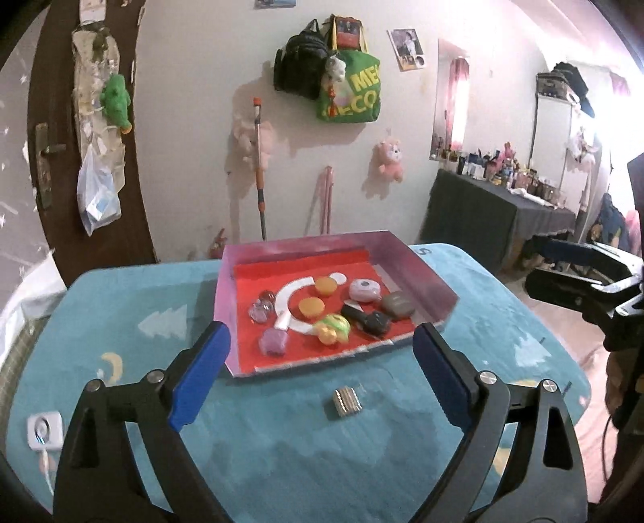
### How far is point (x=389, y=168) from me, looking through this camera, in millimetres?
1298

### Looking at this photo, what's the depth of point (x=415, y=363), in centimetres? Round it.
29

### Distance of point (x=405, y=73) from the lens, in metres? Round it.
1.09

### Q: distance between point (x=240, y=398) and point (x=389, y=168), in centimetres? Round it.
134

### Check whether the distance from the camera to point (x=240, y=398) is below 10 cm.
No.

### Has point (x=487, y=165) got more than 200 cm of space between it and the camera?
No.

